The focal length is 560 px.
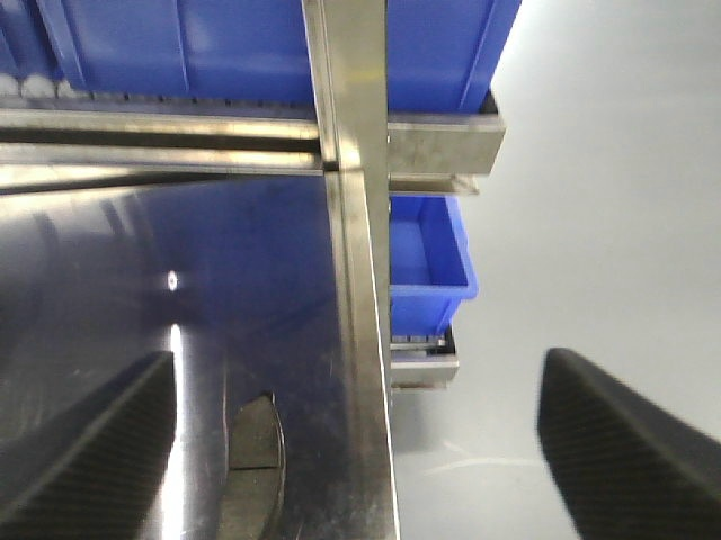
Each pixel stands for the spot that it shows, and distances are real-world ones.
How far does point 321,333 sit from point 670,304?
1.358 metres

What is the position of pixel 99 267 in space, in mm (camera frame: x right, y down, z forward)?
(-223, 13, 480)

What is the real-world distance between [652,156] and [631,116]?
218 millimetres

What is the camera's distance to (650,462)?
8.0 cm

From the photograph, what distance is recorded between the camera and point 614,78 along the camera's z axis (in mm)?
2153

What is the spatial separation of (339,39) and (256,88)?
164 millimetres

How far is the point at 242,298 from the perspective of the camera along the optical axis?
45.5 centimetres

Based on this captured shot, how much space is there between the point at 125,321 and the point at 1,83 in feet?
1.089

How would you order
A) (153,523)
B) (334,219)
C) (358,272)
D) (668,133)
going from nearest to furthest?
1. (153,523)
2. (358,272)
3. (334,219)
4. (668,133)

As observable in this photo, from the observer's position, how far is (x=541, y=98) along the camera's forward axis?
82.25 inches

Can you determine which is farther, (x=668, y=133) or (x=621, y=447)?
(x=668, y=133)

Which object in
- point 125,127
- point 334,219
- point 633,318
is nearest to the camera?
point 334,219

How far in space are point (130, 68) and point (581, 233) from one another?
1.411 metres

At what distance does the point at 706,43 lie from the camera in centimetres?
227.9

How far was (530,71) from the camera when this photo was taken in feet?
7.230

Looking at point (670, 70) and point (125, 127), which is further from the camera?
point (670, 70)

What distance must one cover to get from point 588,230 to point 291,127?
1.323 meters

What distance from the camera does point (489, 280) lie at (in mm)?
1553

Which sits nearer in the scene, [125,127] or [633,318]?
[125,127]

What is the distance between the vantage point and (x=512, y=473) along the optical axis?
1216 mm

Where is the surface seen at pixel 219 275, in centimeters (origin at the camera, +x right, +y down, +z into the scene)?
(-12.0, 2.0, 47.1)

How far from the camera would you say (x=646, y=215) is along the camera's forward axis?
1.689 meters

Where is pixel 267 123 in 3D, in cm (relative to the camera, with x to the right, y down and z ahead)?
(-9.4, -13.1, 56.5)
